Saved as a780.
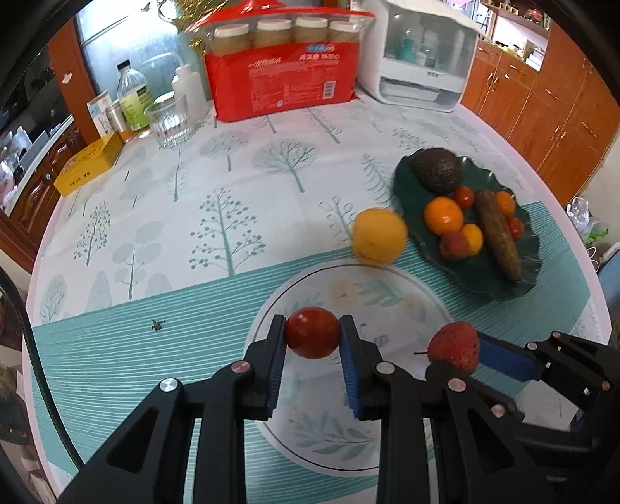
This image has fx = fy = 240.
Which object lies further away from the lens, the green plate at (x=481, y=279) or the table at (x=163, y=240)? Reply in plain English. The more distant is the table.
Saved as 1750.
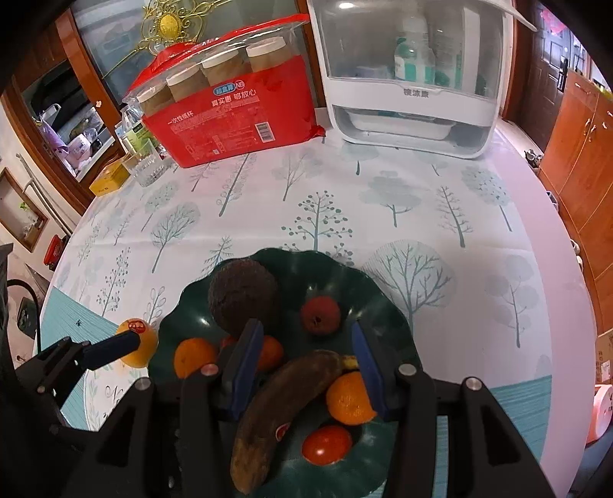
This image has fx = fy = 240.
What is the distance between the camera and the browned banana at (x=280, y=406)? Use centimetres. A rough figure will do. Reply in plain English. I'd estimate 14 cm.
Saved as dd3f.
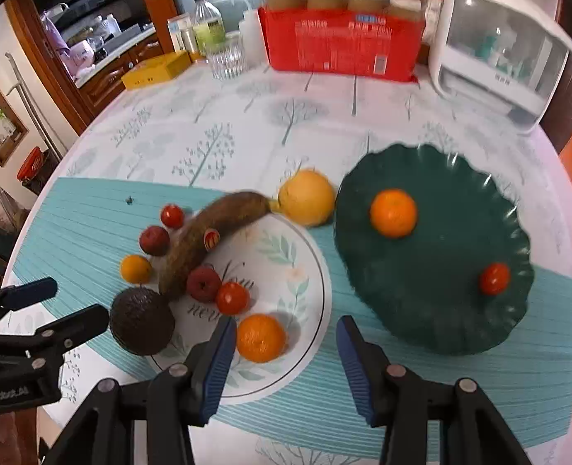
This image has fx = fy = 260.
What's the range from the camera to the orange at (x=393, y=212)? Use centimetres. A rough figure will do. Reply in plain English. Maybe 21 cm.
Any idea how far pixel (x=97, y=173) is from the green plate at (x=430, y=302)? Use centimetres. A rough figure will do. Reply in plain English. Somewhere around 52 cm.
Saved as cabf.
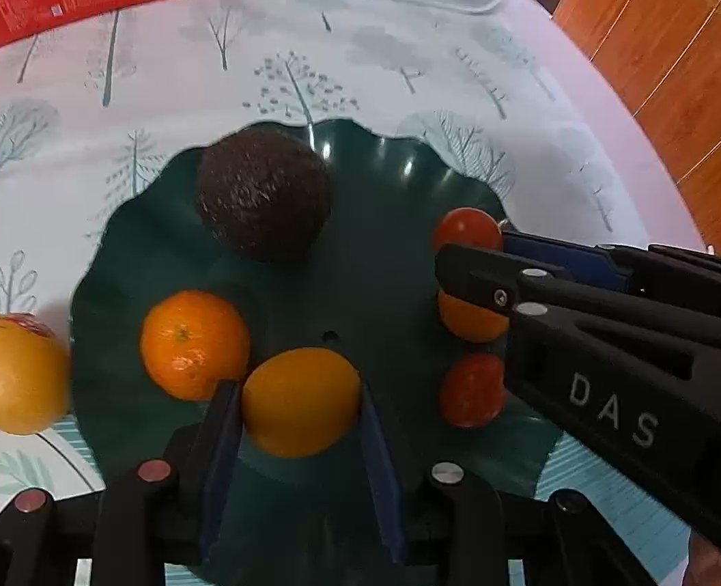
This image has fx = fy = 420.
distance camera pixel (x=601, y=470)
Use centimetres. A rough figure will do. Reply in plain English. Around 21 cm.
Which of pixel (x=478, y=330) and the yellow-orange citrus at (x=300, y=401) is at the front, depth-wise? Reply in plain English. Pretty sure it's the yellow-orange citrus at (x=300, y=401).
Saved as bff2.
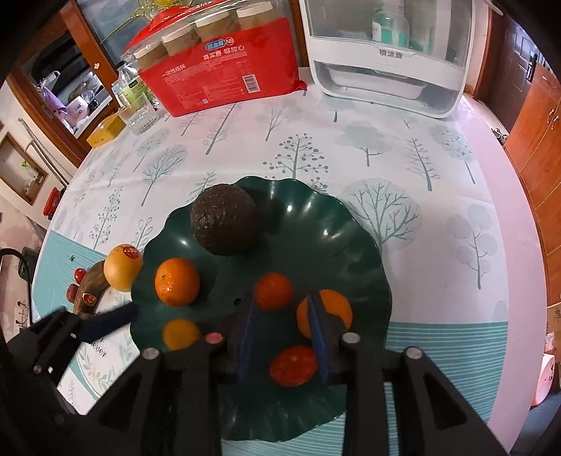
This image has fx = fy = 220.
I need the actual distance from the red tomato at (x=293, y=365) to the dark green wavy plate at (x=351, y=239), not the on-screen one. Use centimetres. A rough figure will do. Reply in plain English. That's roughly 11 cm.
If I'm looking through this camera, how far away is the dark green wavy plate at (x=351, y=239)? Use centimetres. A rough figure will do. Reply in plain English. Roughly 17 cm.
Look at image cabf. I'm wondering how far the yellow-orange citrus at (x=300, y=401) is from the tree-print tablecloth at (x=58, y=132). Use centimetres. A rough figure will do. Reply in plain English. I'd say 25 cm.
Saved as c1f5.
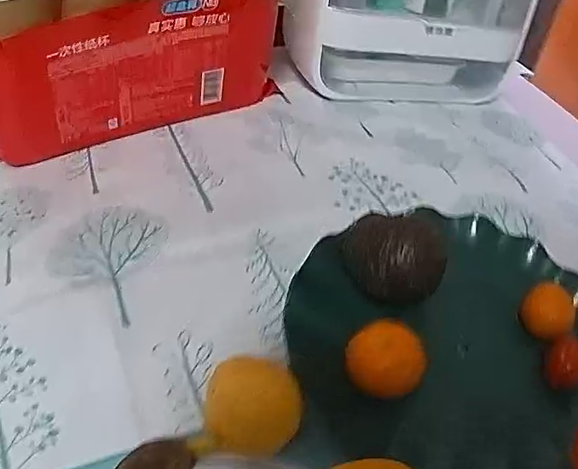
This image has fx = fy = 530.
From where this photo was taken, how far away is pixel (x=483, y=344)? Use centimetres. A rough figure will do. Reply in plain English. Roughly 33 cm from the viewpoint.
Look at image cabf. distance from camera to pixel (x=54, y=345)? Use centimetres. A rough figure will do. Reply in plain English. It's about 14 cm away.
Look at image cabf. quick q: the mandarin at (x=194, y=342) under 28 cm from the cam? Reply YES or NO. YES
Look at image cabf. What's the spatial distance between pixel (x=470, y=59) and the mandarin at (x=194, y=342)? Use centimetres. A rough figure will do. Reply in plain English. Looks like 34 cm.
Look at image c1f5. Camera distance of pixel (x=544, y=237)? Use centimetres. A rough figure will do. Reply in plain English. 44 cm from the camera.
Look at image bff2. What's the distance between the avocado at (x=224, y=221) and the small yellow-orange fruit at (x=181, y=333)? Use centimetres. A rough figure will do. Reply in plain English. It's about 10 cm.
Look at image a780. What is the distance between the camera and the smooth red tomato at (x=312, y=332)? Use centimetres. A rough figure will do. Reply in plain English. Approximately 11 cm.
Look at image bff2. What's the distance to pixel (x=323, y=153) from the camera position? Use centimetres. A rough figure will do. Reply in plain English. Roughly 24 cm.
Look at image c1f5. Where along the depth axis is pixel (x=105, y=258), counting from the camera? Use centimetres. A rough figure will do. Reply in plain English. 38 cm, roughly.
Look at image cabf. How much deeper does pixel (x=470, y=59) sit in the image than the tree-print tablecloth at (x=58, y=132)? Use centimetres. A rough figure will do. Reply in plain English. Estimated 12 cm.
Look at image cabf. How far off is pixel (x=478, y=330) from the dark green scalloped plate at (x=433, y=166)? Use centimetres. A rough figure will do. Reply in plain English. The distance is about 10 cm.
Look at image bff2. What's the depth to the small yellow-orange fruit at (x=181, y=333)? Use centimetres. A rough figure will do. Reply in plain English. 15 cm or so.
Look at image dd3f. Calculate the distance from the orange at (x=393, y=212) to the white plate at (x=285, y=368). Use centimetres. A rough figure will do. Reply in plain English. That's roughly 17 cm.
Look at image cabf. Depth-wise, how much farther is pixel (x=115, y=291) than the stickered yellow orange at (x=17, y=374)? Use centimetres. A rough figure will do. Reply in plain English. My estimate is 5 cm.
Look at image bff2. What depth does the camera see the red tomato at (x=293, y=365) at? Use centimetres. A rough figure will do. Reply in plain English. About 13 cm.
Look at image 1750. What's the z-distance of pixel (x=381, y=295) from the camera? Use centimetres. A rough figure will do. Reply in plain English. Estimated at 18 cm.
